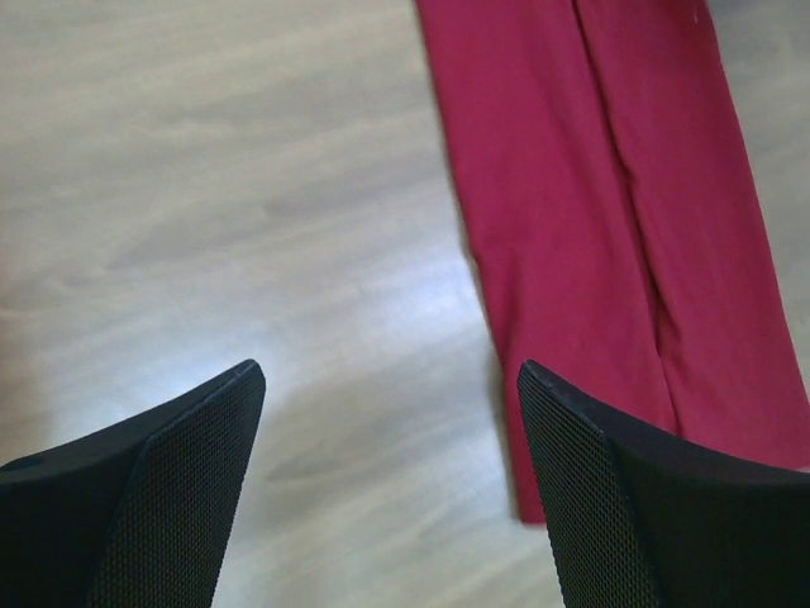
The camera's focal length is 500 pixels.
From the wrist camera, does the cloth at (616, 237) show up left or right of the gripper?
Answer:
right
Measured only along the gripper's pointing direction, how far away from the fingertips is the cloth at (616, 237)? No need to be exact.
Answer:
0.18 metres
